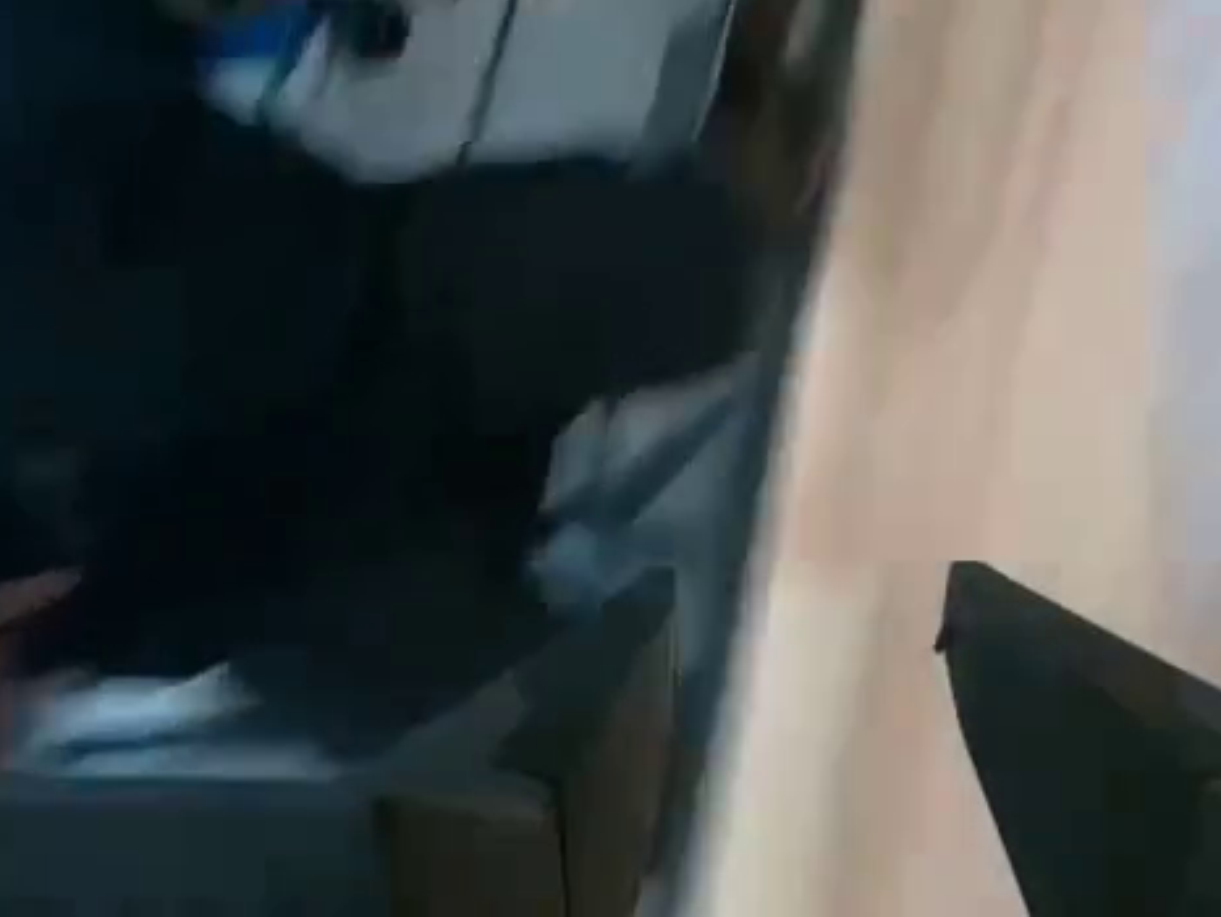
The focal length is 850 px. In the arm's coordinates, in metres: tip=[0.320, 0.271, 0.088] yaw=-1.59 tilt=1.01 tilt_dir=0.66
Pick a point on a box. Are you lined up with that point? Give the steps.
Box: at (491, 823)
Going straight down, the gripper lands at: (1097, 657)
Offset right in the image: about 0.025 m, ignoring height (the point only appears left of the landing spot because of the viewpoint)
Offset up in the image: about -0.025 m
Image right, in the arm's axes = (cos(yaw), sin(yaw)) = (cos(-1.59), sin(-1.59)) = (-0.019, -1.000)
Image up, in the arm's axes = (-sin(yaw), cos(yaw)) = (1.000, -0.019)
Move = offset right * image right + offset up * image up = 0.025 * (-0.019, -1.000) + (-0.025) * (1.000, -0.019) = (-0.025, -0.025) m
Goal = tip + move = (0.320, 0.271) + (-0.025, -0.025) = (0.295, 0.246) m
Distance to move = sqrt((-0.025)^2 + (-0.025)^2) = 0.035 m
Lined up (within 0.02 m)? 0.035 >= 0.02, so no
